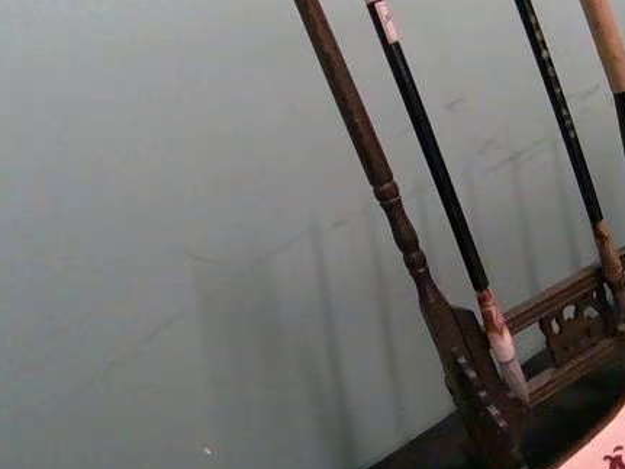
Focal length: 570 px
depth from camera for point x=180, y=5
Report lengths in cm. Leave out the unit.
34.9
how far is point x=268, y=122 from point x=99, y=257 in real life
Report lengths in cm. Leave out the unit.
13.3
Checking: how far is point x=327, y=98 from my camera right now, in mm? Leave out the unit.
379
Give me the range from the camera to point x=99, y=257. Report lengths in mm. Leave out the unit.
361
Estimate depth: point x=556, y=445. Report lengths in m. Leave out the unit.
0.253
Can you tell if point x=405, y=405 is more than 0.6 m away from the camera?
nope
